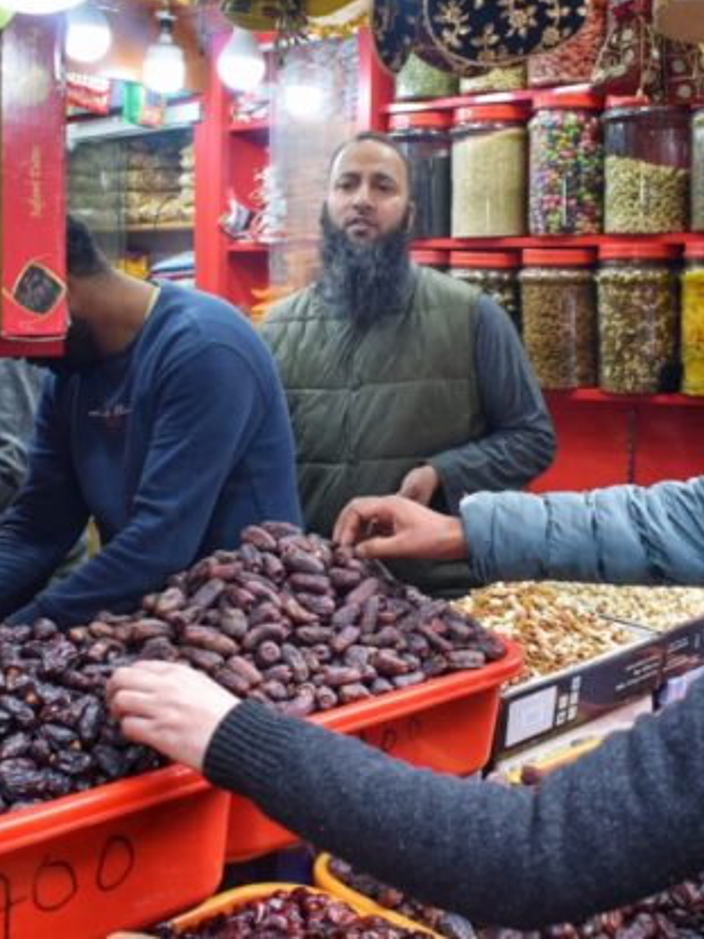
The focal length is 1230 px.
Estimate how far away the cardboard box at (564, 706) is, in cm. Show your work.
Edges: (494, 734), (660, 654)
Physical size: about 34.8 cm
Size in pixels = sqrt((660 - 494)^2 + (734 - 654)^2) = 184 px
Distance from the camera = focal length * physical size / size in pixels = 1230 * 34.8 / 184 = 232.6 cm
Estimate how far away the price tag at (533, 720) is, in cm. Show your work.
Edges: (556, 686), (505, 747)
Physical size: about 14.1 cm
Size in pixels = sqrt((556 - 505)^2 + (747 - 686)^2) = 80 px
Distance from the camera = focal length * physical size / size in pixels = 1230 * 14.1 / 80 = 216.8 cm
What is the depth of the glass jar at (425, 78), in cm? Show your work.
Edges: (394, 78), (457, 79)
Physical size: about 22.8 cm
Size in pixels = sqrt((457 - 394)^2 + (79 - 78)^2) = 63 px
Distance from the camera = focal length * physical size / size in pixels = 1230 * 22.8 / 63 = 445.1 cm
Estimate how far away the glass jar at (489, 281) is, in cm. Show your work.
Edges: (514, 252), (514, 323)
Physical size: about 24.0 cm
Size in pixels = 323 - 252 = 71 px
Distance from the camera = focal length * physical size / size in pixels = 1230 * 24.0 / 71 = 415.8 cm
